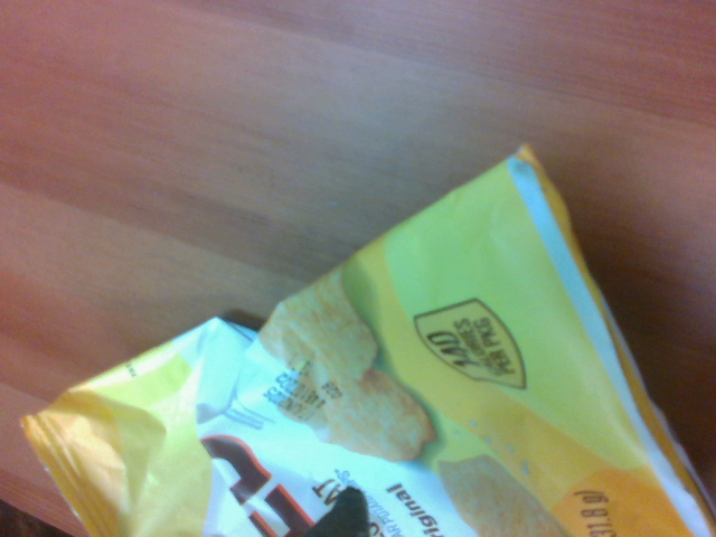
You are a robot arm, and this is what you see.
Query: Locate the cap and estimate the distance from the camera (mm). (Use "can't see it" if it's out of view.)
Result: can't see it
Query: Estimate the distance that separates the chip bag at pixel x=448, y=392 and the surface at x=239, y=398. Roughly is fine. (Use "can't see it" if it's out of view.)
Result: 54 millimeters
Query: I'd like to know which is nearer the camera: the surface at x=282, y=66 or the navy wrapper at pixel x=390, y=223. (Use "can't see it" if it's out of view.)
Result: can't see it
